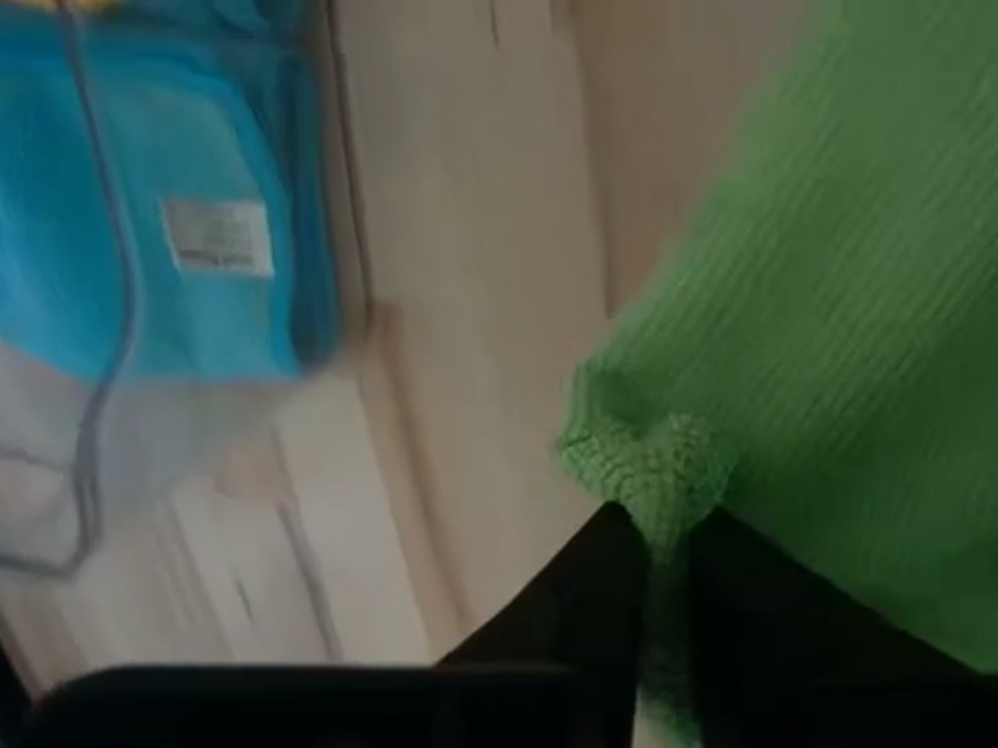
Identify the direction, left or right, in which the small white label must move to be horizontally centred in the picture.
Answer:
right
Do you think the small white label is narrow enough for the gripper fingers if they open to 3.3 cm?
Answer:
yes
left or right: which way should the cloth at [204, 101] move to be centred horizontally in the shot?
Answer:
right
